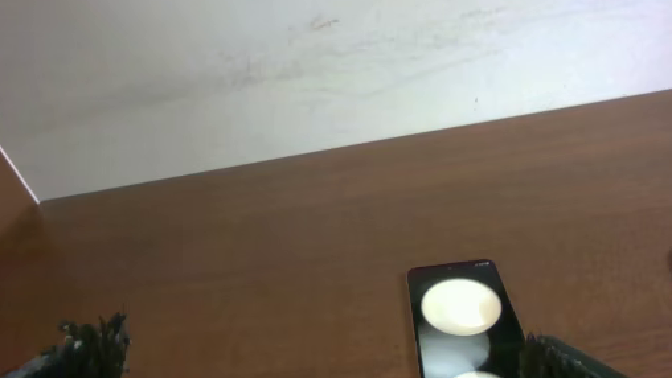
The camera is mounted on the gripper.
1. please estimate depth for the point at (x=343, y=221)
46.0 centimetres
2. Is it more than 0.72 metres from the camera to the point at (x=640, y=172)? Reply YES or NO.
NO
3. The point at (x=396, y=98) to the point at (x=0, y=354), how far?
52.5 centimetres
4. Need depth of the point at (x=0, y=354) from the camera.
38.3 centimetres
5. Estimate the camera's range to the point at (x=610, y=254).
33.7 centimetres
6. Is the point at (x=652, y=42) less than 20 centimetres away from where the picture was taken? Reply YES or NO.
NO
